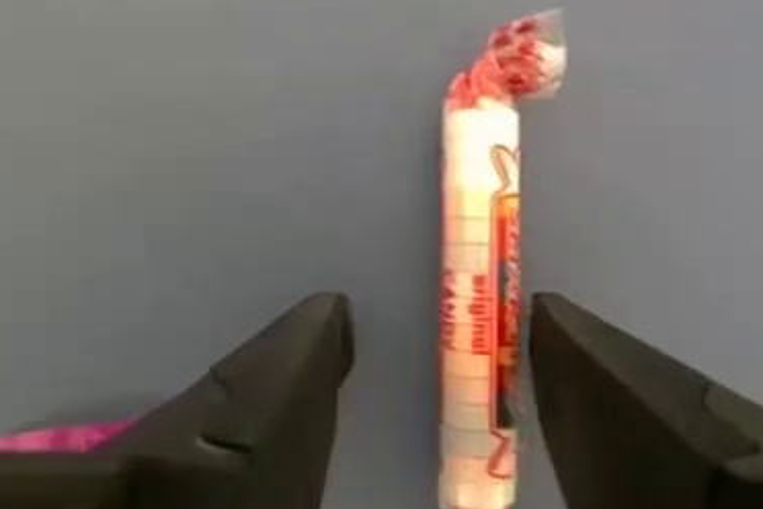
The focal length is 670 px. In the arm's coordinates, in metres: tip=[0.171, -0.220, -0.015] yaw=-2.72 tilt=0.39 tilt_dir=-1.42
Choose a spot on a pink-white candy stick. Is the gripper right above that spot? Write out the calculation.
Pink-white candy stick: at (478, 323)
Where the gripper would land: (441, 315)
Error right in the image ≈ 0.002 m
Error up in the image ≈ 0.001 m
Image right, in the arm's axes = (cos(yaw), sin(yaw)) = (cos(-2.72), sin(-2.72)) = (-0.912, -0.409)
Image up, in the arm's axes = (-sin(yaw), cos(yaw)) = (0.409, -0.912)
Move = error right × image right + error up × image up = 0.002 × (-0.912, -0.409) + 0.001 × (0.409, -0.912) = (-0.001, -0.002) m
New position = tip + move = (0.171, -0.220) + (-0.001, -0.002) = (0.170, -0.222) m
Distance to move = √((-0.001)² + (-0.002)²) = 0.002 m
Lined up (within 0.02 m)? 0.002 < 0.02, so yes
